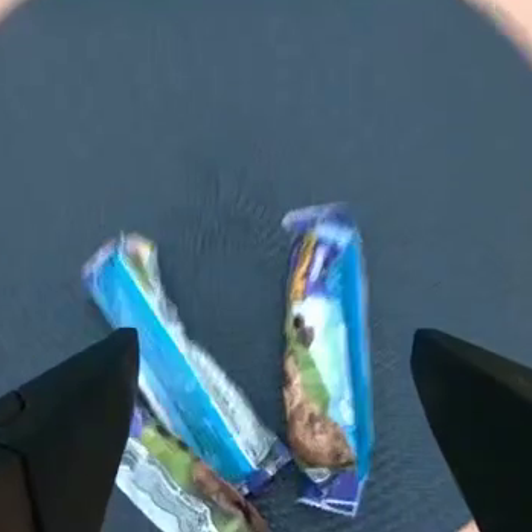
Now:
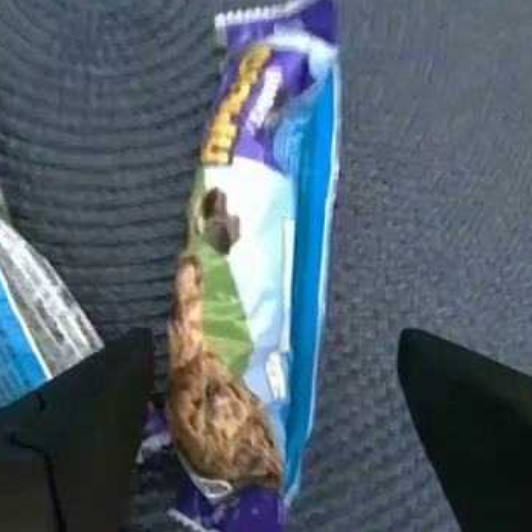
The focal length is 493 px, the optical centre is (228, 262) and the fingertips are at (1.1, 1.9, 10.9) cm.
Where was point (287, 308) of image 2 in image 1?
[347, 374]
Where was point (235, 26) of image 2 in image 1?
[294, 224]
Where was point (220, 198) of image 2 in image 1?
[301, 318]
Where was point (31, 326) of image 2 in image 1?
[213, 397]
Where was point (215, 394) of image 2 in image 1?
[314, 421]
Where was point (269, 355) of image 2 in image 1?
[340, 401]
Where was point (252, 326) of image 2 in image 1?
[328, 385]
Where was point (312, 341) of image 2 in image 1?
[365, 391]
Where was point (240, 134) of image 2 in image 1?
[307, 282]
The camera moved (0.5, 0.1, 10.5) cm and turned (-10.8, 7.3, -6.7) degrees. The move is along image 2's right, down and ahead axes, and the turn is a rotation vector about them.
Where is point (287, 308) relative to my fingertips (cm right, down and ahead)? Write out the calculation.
Match in image 1: (347, 374)
Lens distortion: small, but there's too little parallax to triangulate reliably
Depth by eye ≈ 11.3 cm
Right of the camera = (x − centre x) × depth / focal length = (287 − 228) × 11.3 / 493 = 1.4 cm
Down from the camera = (y − centre y) × depth / focal length = (308 − 262) × 11.3 / 493 = 1.1 cm
From the fingertips = (right, down, depth) − fingertips = (1.4, 1.1, 11.3) − (1.1, 1.9, 10.9) = (0.3, -0.8, 0.4) cm
If I closed now, would that point be between the fingertips? maybe
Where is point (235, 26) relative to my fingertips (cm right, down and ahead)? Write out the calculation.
Match in image 1: (294, 224)
Lens distortion: small
With the camera's turn undone = (294, 224) rotated by (10.8, -7.3, 6.7) degrees = (241, 133)
Parallax in y = 133 − 26 = 107 px
Pixels from centre = 133 − 262 = -129 px
Depth = (focal length × move down − pixels from centre × move ahead) / parallax = (493 × 0.1 − (-129) × 10.5) / 107 = (49.3 − (-1354.5)) / 107 = 1403.8 / 107 = 13.1 cm
Right of the camera = (x − centre x) × depth / focal length = (235 − 228) × 13.1 / 493 = 0.2 cm
Down from the camera = (y − centre y) × depth / focal length = (26 − 262) × 13.1 / 493 = -6.3 cm
From the fingertips = (right, down, depth) − fingertips = (0.2, -6.3, 13.1) − (1.1, 1.9, 10.9) = (-0.9, -8.2, 2.2) cm
If I closed now, would that point be between the fingertips? no
